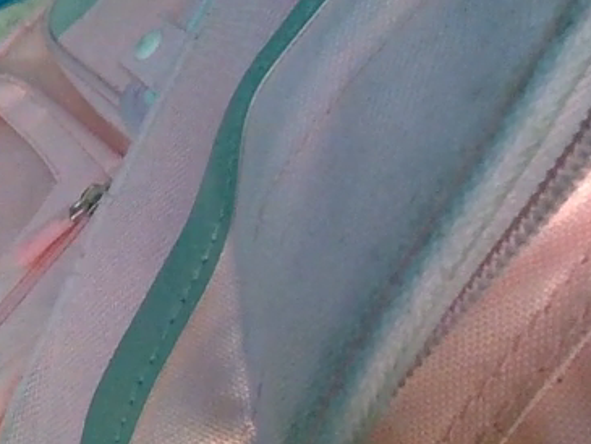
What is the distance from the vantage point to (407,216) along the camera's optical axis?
83 millimetres

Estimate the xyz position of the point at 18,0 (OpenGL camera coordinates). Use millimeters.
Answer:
(-170, 135, -393)

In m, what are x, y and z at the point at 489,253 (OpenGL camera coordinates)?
(0.023, -0.004, -0.076)

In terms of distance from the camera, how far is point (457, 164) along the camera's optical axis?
8.1 centimetres

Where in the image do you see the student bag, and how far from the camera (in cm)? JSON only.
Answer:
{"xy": [468, 235], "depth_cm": 7.5}

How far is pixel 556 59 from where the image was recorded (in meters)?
0.076

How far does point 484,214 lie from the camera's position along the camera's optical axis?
0.075m

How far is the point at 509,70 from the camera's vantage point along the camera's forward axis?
8.2cm

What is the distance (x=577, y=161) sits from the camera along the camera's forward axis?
0.075 m

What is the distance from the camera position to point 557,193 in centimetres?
7.5

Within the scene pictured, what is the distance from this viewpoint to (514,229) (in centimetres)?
7.6
